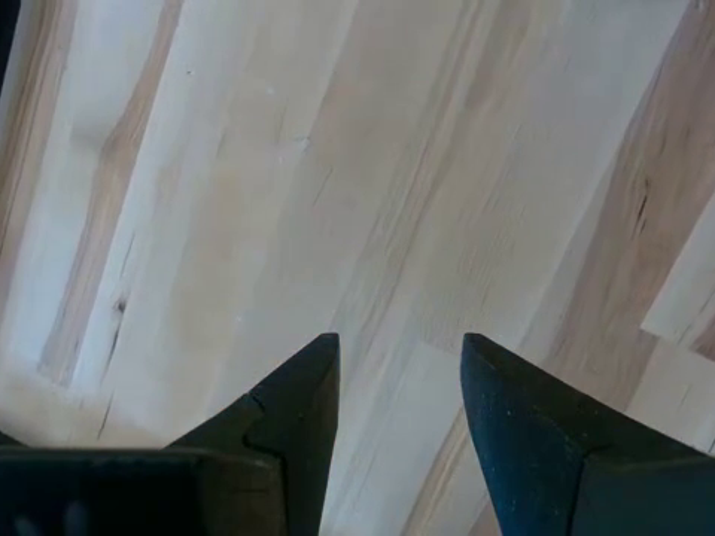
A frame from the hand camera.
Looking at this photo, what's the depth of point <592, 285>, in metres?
approx. 0.219 m

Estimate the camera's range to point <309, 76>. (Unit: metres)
approx. 0.238 m

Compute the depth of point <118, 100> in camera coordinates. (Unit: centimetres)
approx. 26.3 cm

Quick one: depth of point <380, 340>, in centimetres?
approx. 24.6 cm

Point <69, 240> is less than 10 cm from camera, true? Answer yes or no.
no

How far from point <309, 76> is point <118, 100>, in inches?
approx. 4.3 in

